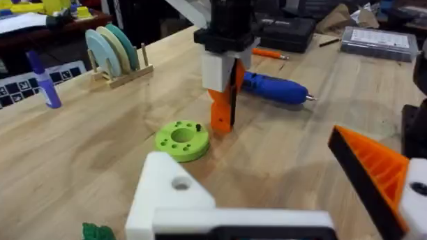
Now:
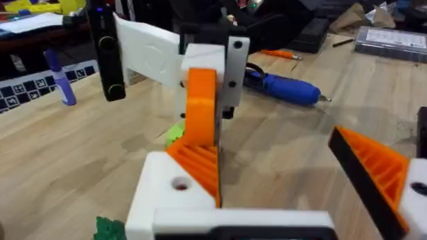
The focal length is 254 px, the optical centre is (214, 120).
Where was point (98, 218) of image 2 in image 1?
[84, 224]
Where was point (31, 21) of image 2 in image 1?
[13, 22]
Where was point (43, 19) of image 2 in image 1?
[26, 20]
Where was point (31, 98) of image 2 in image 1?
[13, 101]
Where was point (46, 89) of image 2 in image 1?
[30, 91]
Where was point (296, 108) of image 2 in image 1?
[284, 108]
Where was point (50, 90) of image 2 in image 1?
[34, 92]
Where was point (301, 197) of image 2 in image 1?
[290, 196]
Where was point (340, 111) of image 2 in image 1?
[328, 110]
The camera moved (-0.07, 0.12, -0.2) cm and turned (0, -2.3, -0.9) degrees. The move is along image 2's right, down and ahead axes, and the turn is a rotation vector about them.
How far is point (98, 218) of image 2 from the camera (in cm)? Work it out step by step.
In image 1: (84, 224)
Lens distortion: small
Corrected for the turn = (84, 224) rotated by (0, 2.3, 0.9) degrees = (95, 220)
Shift in x = 95 - 98 = -3 px, too small to triangulate
Depth by eye ≈ 28.8 cm
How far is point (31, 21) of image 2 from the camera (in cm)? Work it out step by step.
In image 1: (13, 22)
Lens distortion: small
Corrected for the turn = (13, 22) rotated by (0, 2.3, 0.9) degrees = (31, 22)
Shift in y = 22 - 21 = 1 px, too small to triangulate
Depth by eye ≈ 131.3 cm
